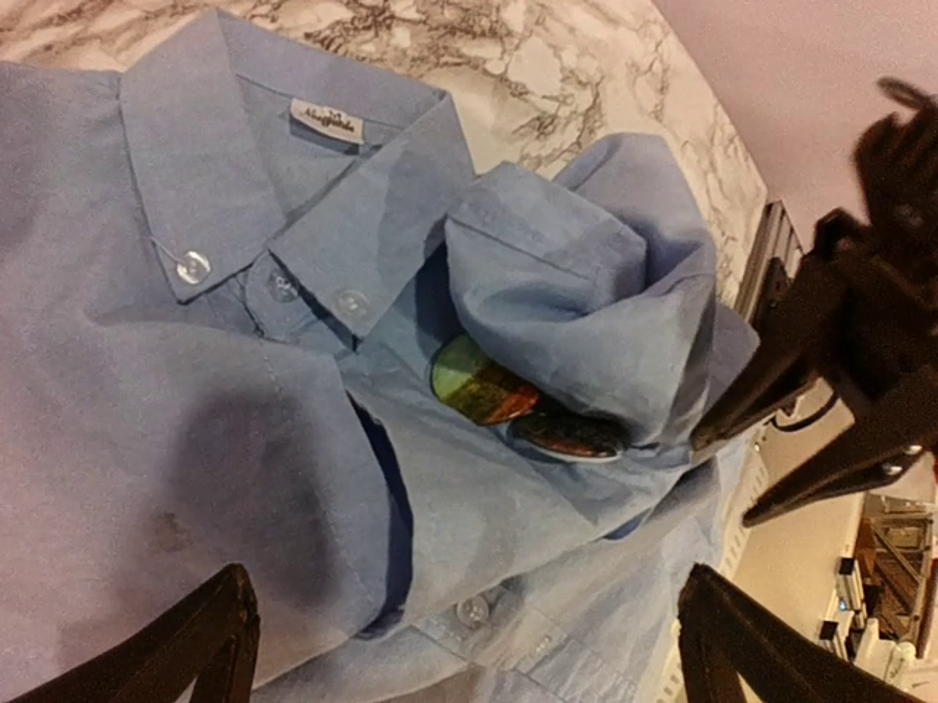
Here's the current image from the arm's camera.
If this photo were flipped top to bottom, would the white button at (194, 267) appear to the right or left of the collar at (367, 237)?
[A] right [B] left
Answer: [B] left
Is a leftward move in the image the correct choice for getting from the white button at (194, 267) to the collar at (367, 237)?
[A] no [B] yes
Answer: [A] no
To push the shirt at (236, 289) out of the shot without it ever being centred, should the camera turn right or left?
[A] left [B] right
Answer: [B] right
